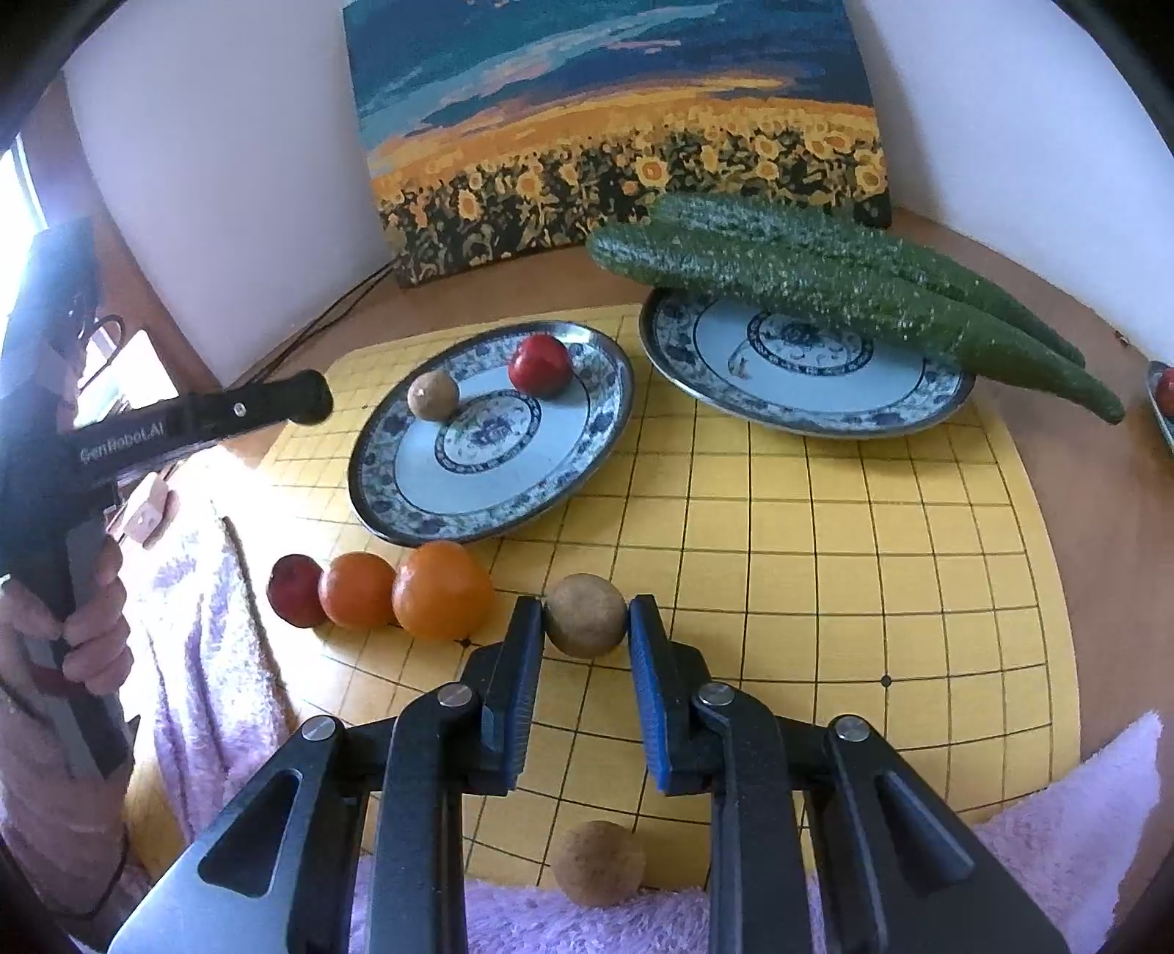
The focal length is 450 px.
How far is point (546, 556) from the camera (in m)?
0.167
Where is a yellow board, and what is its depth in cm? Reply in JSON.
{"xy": [844, 551], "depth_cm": 13.7}
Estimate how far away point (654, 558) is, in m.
0.155
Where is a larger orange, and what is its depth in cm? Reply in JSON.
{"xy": [441, 589], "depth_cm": 13.7}
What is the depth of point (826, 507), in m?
0.149
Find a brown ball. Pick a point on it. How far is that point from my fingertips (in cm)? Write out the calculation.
Where the fingertips would meet: pixel (591, 616), depth ~ 12.9 cm
Brown ball: pixel (585, 613), depth ~ 10.9 cm
Ahead = object depth - fingertip depth = 10.9 - 12.9 = -2.0 cm
Right of the fingertips ~ -0.2 cm
Down from the fingertips ~ -0.6 cm
Distance = sqrt(ahead**2 + right**2 + down**2) = sqrt((-2.0)**2 + (-0.2)**2 + (-0.6)**2) = 2.1 cm
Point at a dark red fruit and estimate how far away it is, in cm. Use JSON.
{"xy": [294, 589], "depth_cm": 15.4}
